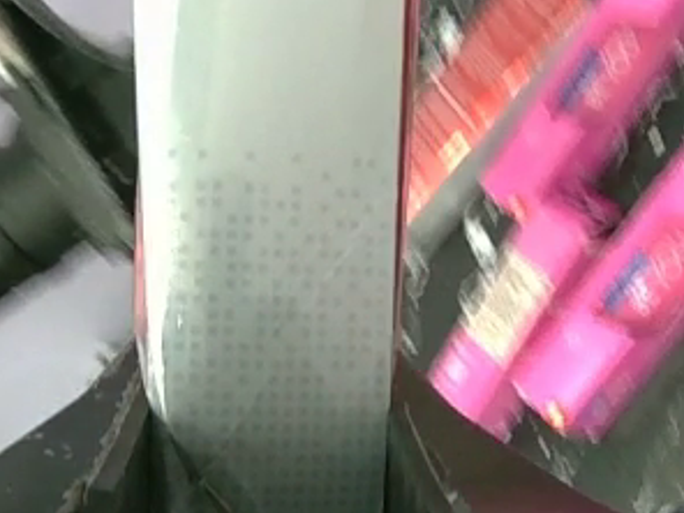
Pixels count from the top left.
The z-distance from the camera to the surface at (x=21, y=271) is 34.4cm.
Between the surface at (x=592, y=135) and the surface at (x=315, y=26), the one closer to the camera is the surface at (x=315, y=26).
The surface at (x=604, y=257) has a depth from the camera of 46.6cm.
